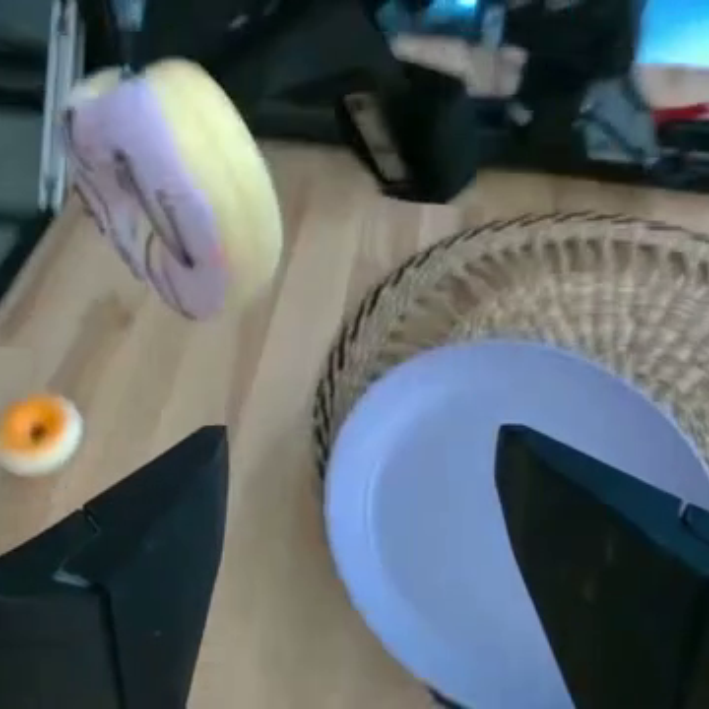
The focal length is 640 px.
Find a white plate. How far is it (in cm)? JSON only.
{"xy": [418, 532], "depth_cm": 32.8}
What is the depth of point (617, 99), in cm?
47.0
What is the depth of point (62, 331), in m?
0.425
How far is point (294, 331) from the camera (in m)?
0.422
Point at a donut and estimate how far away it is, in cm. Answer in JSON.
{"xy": [40, 422], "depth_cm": 36.2}
